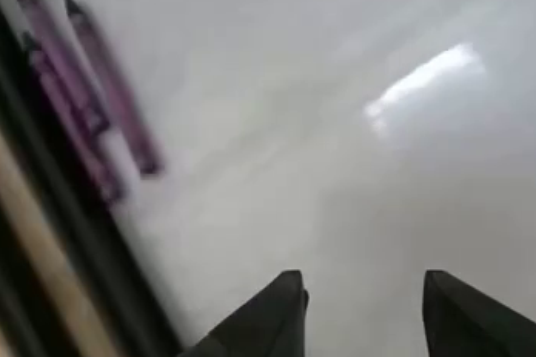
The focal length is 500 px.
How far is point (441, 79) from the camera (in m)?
0.193
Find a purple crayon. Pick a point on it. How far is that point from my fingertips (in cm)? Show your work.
Where the fingertips would meet: at (363, 296), depth: about 11.0 cm
Purple crayon: at (119, 99), depth: about 22.2 cm
Ahead = object depth - fingertip depth = 22.2 - 11.0 = 11.2 cm
Right of the fingertips: about -9.8 cm
Down from the fingertips: about -6.8 cm
Distance = sqrt(ahead^2 + right^2 + down^2) = sqrt(11.2^2 + (-9.8)^2 + (-6.8)^2) = 16.4 cm
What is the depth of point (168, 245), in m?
0.223
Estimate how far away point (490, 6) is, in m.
0.187
